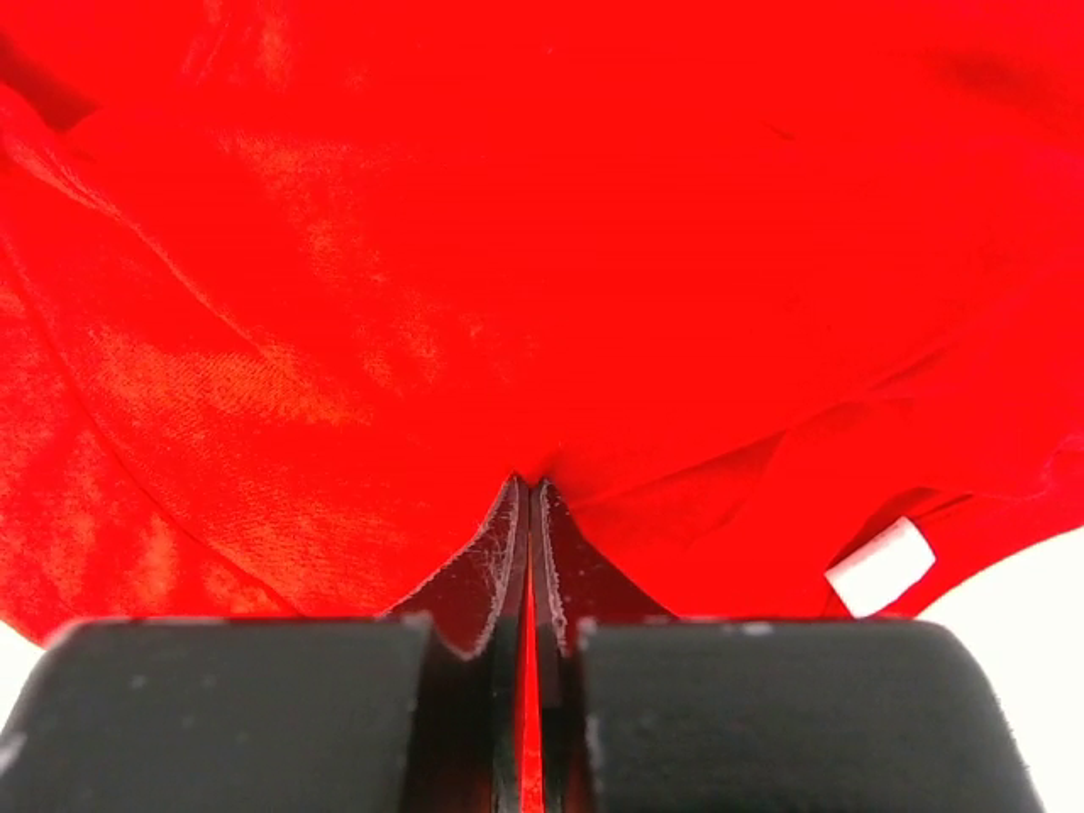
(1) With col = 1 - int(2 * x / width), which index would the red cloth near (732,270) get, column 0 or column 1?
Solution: column 0
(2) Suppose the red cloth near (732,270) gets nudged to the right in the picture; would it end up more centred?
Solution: no
